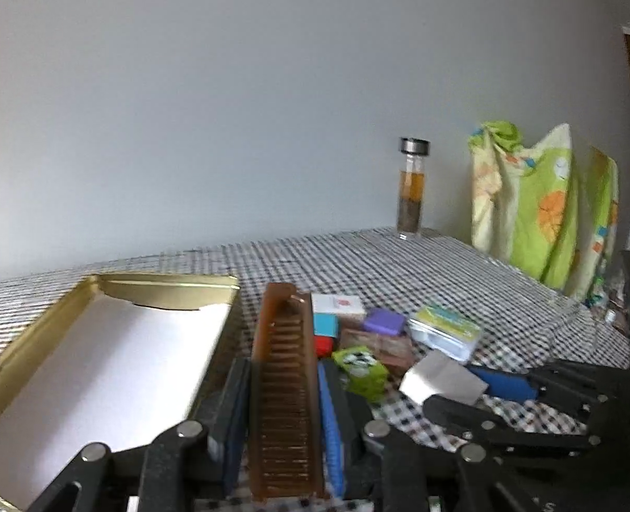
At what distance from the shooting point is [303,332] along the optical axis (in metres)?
0.12

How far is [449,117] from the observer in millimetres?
670

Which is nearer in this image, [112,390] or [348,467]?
[348,467]

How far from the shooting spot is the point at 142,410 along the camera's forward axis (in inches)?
7.58

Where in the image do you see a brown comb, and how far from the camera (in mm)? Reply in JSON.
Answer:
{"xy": [287, 391], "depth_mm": 102}

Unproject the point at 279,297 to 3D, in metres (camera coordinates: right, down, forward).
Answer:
(-0.016, 0.018, 0.136)

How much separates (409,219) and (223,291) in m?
0.45

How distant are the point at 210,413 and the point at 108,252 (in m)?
0.51

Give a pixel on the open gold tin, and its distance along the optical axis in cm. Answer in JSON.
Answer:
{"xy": [32, 344], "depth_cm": 19.6}

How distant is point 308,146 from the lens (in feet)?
1.84

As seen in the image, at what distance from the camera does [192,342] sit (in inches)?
10.96

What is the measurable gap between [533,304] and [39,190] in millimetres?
819

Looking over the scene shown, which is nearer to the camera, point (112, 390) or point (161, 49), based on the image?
point (112, 390)

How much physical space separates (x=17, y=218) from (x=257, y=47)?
0.51m

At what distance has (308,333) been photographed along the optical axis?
0.404 ft

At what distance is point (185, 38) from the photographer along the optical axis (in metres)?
0.40

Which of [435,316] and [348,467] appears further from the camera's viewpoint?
[435,316]

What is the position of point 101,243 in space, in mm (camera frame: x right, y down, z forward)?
(-364, -30, 459)

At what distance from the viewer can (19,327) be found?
26.0 cm
